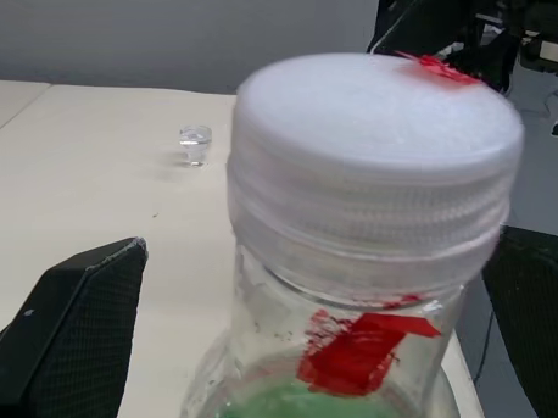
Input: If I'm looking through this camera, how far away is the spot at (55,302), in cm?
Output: About 6.7 centimeters.
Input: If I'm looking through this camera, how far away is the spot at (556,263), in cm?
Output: About 7.4 centimeters.
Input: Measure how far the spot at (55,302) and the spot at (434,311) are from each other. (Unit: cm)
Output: About 5.6 centimeters.
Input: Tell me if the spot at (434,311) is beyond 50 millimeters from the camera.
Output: Yep.
